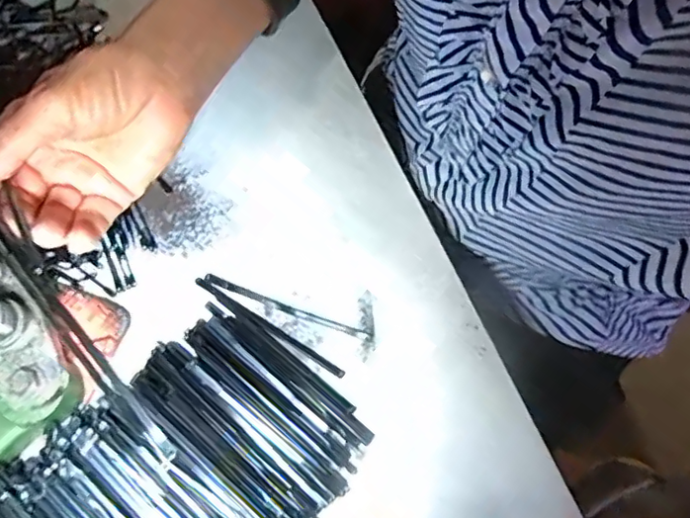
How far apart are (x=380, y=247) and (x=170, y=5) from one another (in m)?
0.177

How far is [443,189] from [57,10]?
28.4cm

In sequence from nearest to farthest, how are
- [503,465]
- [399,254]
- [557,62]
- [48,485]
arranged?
[557,62] → [48,485] → [503,465] → [399,254]

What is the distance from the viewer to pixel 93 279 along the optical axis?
329 millimetres

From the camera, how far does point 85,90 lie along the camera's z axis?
267 mm

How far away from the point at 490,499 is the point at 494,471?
15 mm

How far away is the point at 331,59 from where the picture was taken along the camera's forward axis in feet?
1.228

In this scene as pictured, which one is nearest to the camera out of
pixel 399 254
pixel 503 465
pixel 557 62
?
pixel 557 62

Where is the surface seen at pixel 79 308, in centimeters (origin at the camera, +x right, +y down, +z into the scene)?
(-15.3, 2.9, 32.6)

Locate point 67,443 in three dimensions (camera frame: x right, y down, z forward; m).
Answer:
(-0.133, 0.088, 0.272)

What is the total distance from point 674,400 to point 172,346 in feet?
3.357

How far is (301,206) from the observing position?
34.2 cm

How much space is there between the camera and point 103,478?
0.271 metres

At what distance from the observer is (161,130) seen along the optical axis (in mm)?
300

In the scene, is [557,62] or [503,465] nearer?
[557,62]

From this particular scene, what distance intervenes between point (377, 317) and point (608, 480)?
0.331 metres

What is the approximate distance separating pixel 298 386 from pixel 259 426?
29 millimetres

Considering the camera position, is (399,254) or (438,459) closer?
(438,459)

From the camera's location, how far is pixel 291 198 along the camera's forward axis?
0.342m

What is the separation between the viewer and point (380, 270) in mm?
335

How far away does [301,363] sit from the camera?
0.314 m

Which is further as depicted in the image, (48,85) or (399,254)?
(399,254)

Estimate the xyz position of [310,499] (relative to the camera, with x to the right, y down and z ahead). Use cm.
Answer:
(-1.7, 12.0, 28.3)
